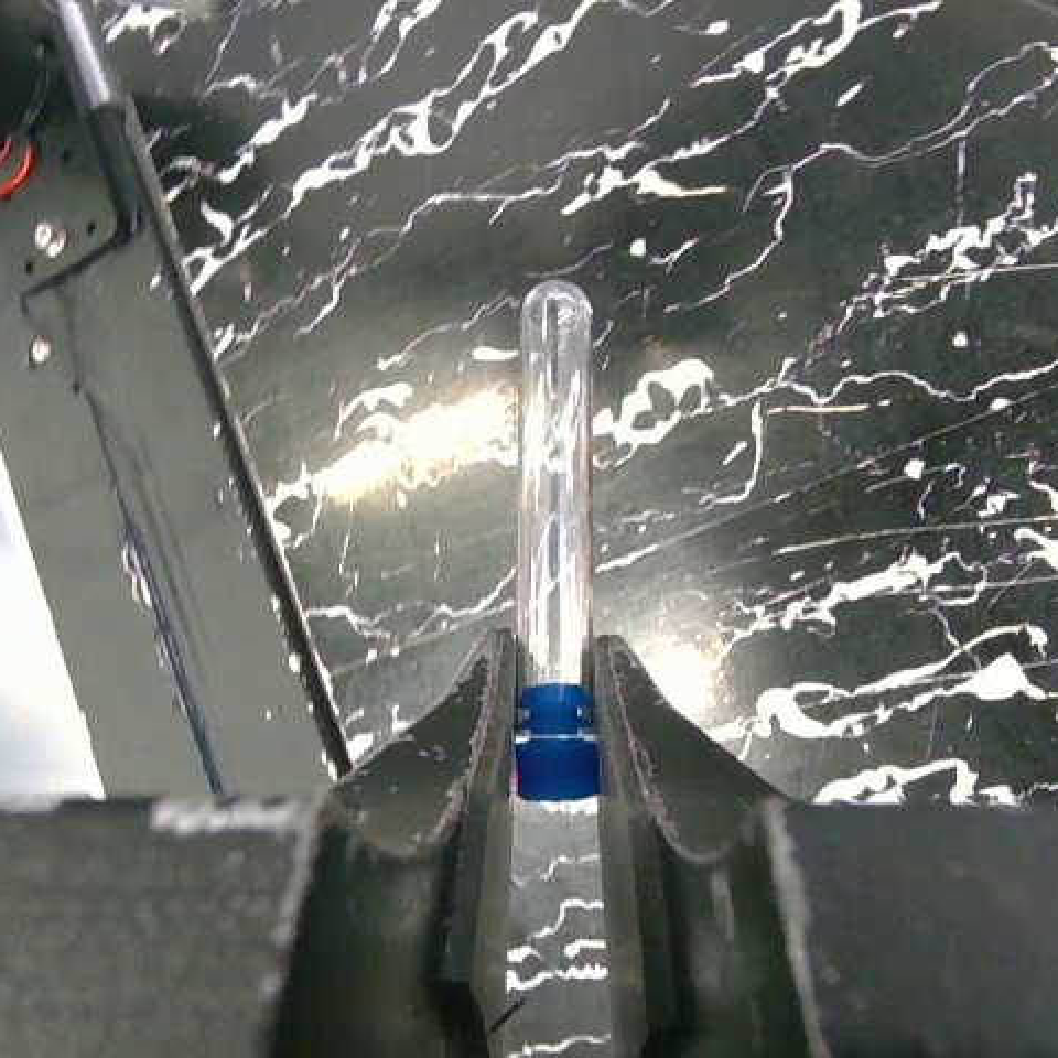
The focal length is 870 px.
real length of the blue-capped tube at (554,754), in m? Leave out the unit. 0.082
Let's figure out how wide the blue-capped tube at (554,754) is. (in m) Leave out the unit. 0.011
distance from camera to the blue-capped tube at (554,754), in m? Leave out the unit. 0.125
